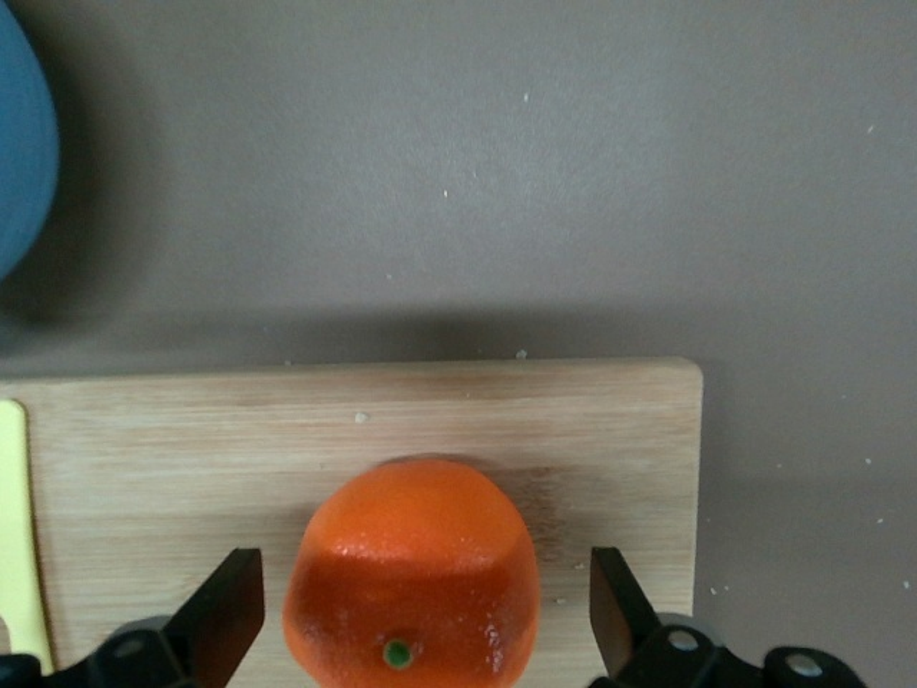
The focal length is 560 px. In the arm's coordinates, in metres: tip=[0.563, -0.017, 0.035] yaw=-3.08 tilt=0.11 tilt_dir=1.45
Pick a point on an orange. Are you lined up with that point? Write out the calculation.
Orange: at (416, 591)
Spot straight below the gripper: (428, 560)
Error right in the image ~ -0.001 m
Error up in the image ~ 0.007 m, ignoring height (the point only appears below the landing spot because of the viewpoint)
Image right, in the arm's axes = (cos(yaw), sin(yaw)) = (cos(-3.08), sin(-3.08)) = (-0.998, -0.062)
Image up, in the arm's axes = (-sin(yaw), cos(yaw)) = (0.062, -0.998)
Move = error right * image right + error up * image up = -0.001 * (-0.998, -0.062) + 0.007 * (0.062, -0.998) = (0.001, -0.007) m
New position = tip + move = (0.563, -0.017) + (0.001, -0.007) = (0.564, -0.024) m
Distance to move = sqrt(0.001**2 + (-0.007)**2) = 0.007 m
Lined up (within 0.02 m)? 0.007 < 0.02, so yes
